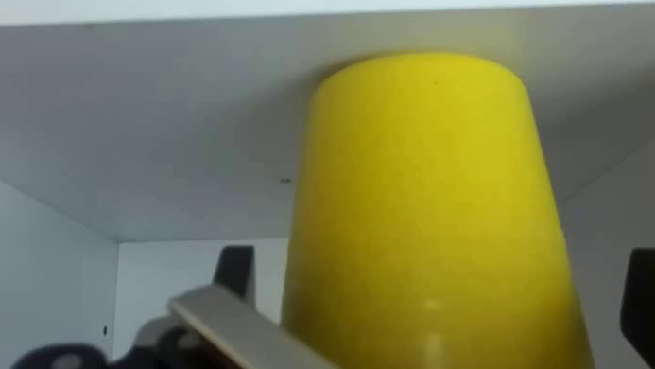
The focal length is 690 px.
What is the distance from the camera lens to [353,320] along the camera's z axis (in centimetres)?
14.3

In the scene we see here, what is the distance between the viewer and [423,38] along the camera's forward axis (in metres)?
0.163

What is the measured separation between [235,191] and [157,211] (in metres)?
0.057

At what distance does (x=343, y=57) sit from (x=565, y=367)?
0.285 feet

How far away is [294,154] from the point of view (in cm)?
24.7

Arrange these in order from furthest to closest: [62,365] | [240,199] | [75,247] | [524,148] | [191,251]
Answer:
[191,251]
[75,247]
[240,199]
[524,148]
[62,365]

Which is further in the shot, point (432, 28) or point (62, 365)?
point (432, 28)

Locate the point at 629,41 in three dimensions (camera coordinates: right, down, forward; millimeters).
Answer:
(72, -34, 166)

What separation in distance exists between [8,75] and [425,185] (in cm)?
11.1

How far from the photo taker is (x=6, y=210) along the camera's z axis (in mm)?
272

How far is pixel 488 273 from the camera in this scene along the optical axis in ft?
0.471

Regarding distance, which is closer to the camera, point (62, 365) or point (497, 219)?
point (62, 365)

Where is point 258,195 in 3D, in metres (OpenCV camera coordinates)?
(-0.030, 0.005, 0.304)

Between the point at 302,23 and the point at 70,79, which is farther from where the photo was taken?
the point at 70,79

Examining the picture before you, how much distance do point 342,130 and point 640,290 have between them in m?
0.077

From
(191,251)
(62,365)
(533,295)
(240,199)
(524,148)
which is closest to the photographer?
(62,365)

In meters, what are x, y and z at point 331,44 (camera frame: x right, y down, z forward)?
(0.001, -0.033, 0.166)

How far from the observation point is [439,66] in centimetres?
16.6

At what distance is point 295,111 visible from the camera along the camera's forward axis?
206mm

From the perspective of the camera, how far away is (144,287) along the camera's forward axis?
0.399 meters

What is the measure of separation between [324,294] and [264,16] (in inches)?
2.45

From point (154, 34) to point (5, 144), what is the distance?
10.1 cm

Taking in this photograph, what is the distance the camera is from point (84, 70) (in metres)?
0.176
